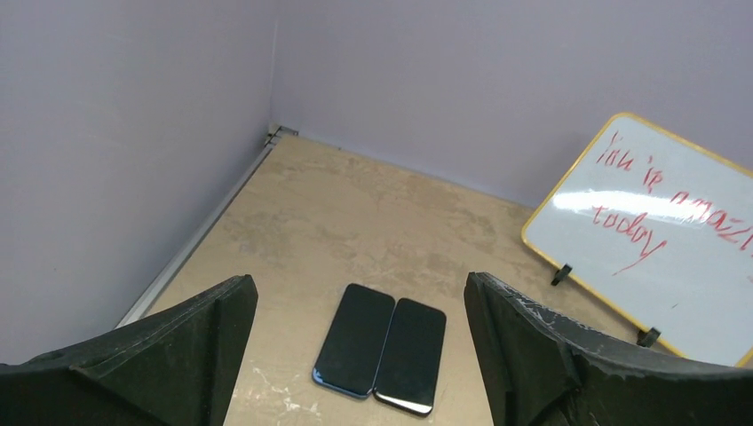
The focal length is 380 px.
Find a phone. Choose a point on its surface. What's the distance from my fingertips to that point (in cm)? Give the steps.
Where the fingertips would meet: at (362, 281), depth: about 14.8 cm
Phone: at (346, 366), depth: about 43.9 cm
Ahead = object depth - fingertip depth = 43.9 - 14.8 = 29.1 cm
Right of the fingertips: about -3.3 cm
Down from the fingertips: about 14.7 cm
Straight-line distance = sqrt(ahead^2 + right^2 + down^2) = sqrt(29.1^2 + (-3.3)^2 + 14.7^2) = 32.8 cm
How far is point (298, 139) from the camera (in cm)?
77.0
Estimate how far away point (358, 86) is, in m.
0.727
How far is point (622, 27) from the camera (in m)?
0.595
